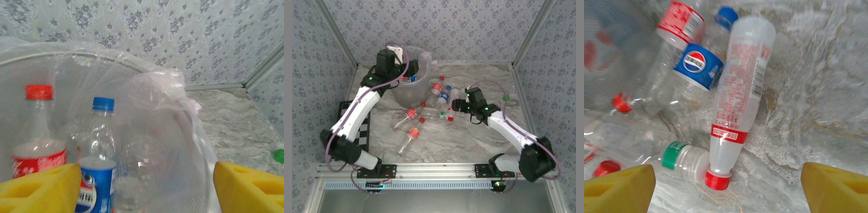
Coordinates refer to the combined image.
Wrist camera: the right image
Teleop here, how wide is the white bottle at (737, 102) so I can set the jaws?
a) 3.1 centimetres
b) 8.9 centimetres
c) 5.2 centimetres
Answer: c) 5.2 centimetres
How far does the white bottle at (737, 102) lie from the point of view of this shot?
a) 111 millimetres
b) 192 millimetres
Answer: b) 192 millimetres
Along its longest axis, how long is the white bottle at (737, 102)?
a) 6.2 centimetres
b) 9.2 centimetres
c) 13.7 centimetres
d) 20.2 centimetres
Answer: d) 20.2 centimetres
